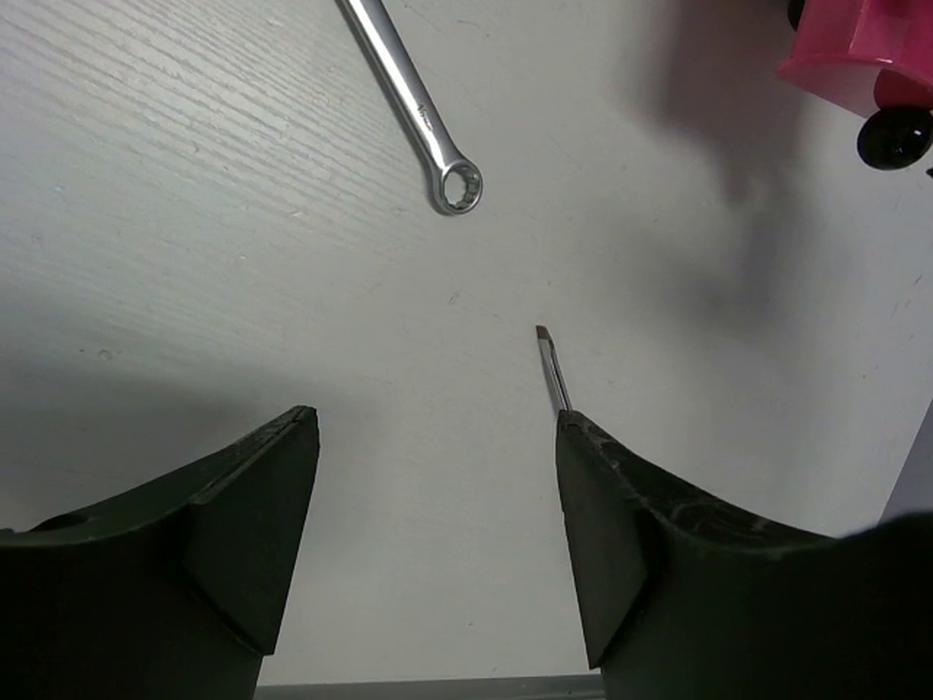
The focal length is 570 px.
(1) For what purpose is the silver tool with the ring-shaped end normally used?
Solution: Turning nuts and bolts.
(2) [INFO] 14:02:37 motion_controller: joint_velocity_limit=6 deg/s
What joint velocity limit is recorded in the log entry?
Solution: The recorded joint velocity limit is 6 deg/s.
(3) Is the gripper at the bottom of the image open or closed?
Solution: It is open.
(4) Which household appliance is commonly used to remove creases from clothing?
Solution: An iron.
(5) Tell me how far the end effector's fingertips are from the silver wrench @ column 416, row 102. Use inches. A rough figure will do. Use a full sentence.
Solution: The silver wrench @ column 416, row 102 lies roughly 6 inches from the fingertips.
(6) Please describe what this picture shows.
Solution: The picture shows a dark two-fingered gripper above a pale surface, on which lie a silver wrench, a thin metal shaft with a flat tip partly hidden by the right finger, and a pink object with black rounded parts in the upper right corner.
